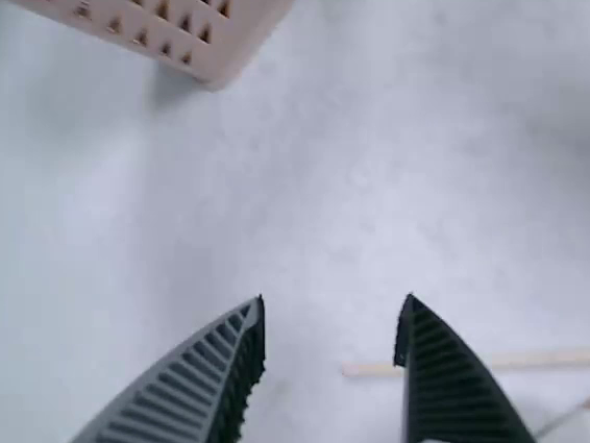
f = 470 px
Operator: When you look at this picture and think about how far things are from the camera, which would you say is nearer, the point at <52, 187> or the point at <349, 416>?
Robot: the point at <349, 416>
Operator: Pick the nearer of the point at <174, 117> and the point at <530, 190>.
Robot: Should be the point at <530, 190>.
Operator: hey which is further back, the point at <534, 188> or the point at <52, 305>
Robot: My answer is the point at <52, 305>.
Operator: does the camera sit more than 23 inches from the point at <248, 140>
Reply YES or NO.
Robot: NO
